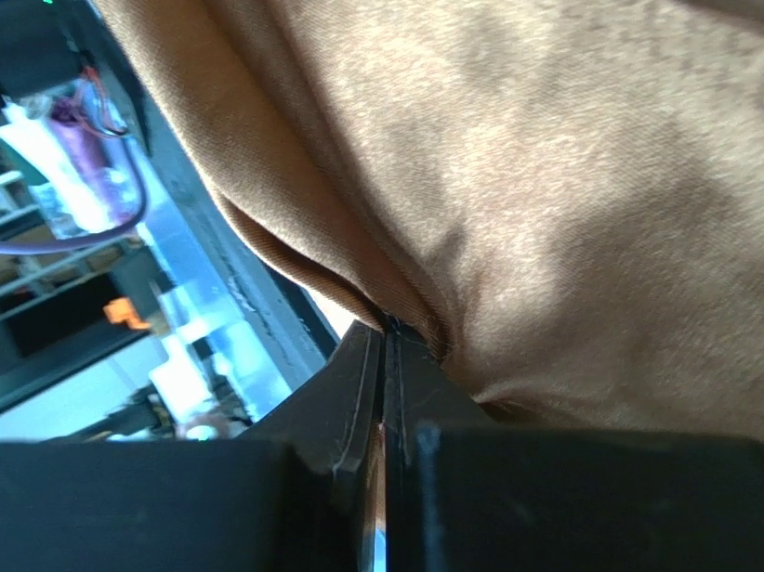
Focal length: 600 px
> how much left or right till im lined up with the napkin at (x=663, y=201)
right 0.036m
